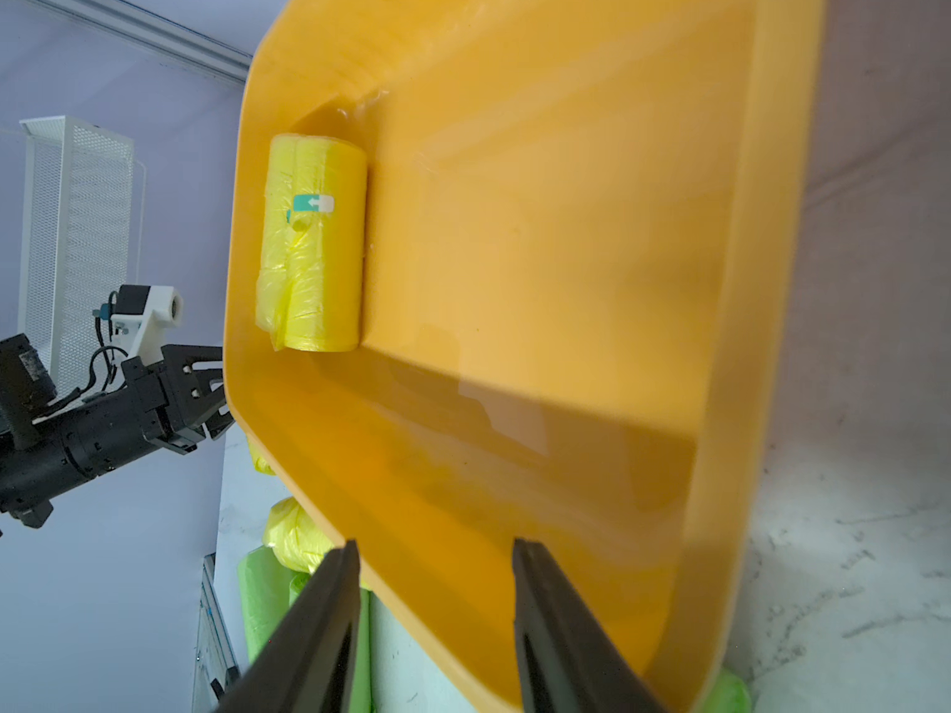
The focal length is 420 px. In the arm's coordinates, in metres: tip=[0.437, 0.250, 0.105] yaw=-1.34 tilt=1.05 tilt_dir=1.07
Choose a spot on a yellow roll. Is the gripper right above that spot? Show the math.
Yellow roll: pixel (311, 260)
Going straight down, the gripper lands at: (628, 513)
Error right in the picture ≈ -0.180 m
Error up in the picture ≈ 0.119 m
Picture right, in the arm's axes = (cos(yaw), sin(yaw)) = (cos(-1.34), sin(-1.34)) = (0.229, -0.973)
Picture up, in the arm's axes = (-sin(yaw), cos(yaw)) = (0.973, 0.229)
Move = error right × picture right + error up × picture up = -0.180 × (0.229, -0.973) + 0.119 × (0.973, 0.229) = (0.075, 0.202) m
Goal = tip + move = (0.437, 0.250) + (0.075, 0.202) = (0.512, 0.452) m
Length of the move = √(0.075² + 0.202²) = 0.215 m
Lined up (within 0.02 m)? 0.215 ≥ 0.02, so no
